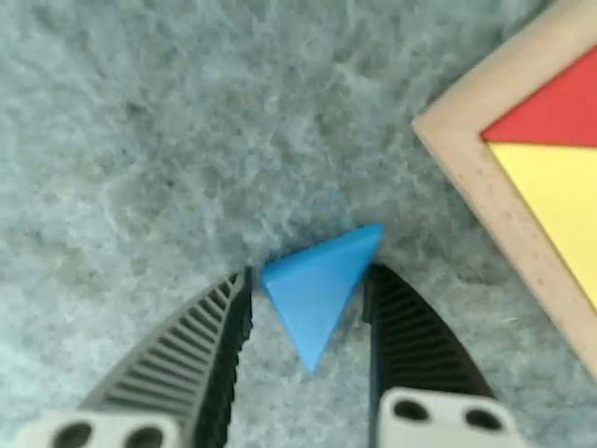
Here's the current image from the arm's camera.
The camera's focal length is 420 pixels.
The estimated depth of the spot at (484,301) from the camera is 12 cm.
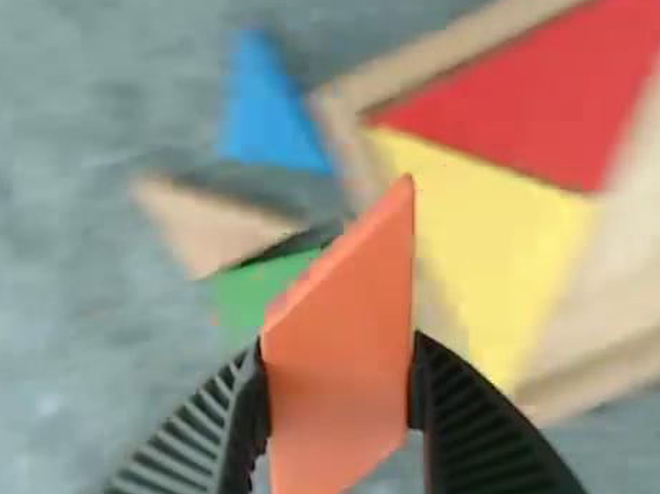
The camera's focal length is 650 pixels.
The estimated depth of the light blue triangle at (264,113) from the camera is 17 cm.
